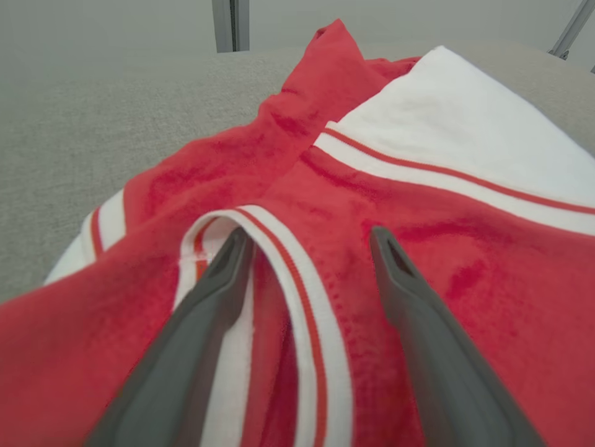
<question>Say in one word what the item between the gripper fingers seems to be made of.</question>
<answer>Fabric</answer>
<question>Find the depth of the garment seen at [483, 185]. [cm]</question>
<answer>11.9</answer>
<question>distance the spot at [395, 295] and the garment seen at [483, 185]
[cm]</question>
<answer>7.4</answer>
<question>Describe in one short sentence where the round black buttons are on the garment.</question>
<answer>No black buttons are visible on the garment; it has striped trim.</answer>
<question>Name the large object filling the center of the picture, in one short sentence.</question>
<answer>It is a piece of clothing, apparently a sports jersey.</answer>
